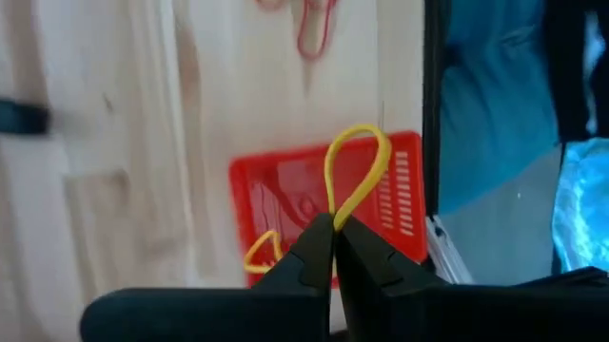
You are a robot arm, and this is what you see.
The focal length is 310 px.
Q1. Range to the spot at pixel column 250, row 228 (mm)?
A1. 275

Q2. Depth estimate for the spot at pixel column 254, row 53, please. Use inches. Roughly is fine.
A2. 10

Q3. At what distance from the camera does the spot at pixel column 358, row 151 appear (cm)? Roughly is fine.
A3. 29

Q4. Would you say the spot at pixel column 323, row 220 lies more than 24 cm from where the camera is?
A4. no

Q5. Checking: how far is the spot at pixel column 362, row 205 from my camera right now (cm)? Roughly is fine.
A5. 30

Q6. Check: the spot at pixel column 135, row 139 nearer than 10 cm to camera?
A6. no

